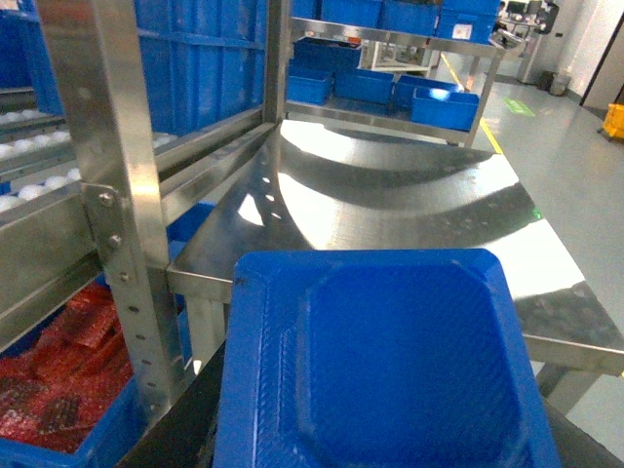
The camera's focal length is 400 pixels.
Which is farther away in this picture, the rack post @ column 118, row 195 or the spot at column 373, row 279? The rack post @ column 118, row 195.
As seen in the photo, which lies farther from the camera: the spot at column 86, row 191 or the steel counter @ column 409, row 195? The steel counter @ column 409, row 195.
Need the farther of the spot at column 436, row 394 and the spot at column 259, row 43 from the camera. The spot at column 259, row 43.
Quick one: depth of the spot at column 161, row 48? Roughly 0.648 metres.
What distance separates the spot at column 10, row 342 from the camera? Roughly 0.326 metres.
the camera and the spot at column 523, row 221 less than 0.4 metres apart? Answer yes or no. No.
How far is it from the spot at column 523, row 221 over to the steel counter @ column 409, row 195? Roughly 0.195 metres.
